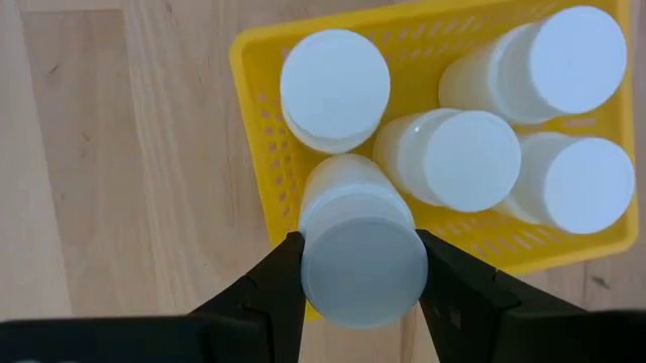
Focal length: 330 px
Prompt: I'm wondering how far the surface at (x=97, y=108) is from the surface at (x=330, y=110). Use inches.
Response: 4.9 inches

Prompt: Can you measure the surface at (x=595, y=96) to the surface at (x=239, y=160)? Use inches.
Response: 5.6 inches

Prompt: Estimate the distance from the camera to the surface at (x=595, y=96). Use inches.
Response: 4.0 inches

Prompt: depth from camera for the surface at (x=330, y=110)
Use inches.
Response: 3.8 inches

